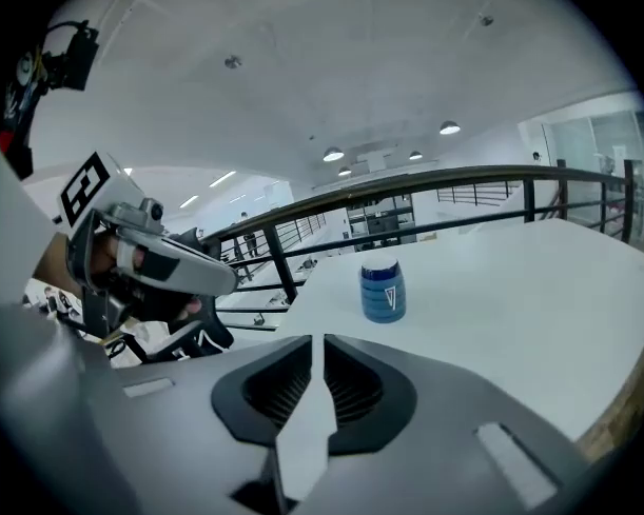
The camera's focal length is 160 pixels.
The depth of the spot at (379, 284) exceeds that of the spot at (181, 253) by 130 mm.
The spot at (454, 316) sits 201 mm from the camera.
The camera sees the spot at (411, 299) at a depth of 275 mm.
The spot at (323, 248) is at a depth of 788 mm.
Looking through the camera, the spot at (447, 290) is about 262 mm away.
The estimated distance from the spot at (447, 290) to the spot at (323, 248) is 589 mm.
From the lens, the spot at (370, 282) is about 235 mm away.
The distance from the spot at (379, 284) to the spot at (181, 253) is 234 mm.
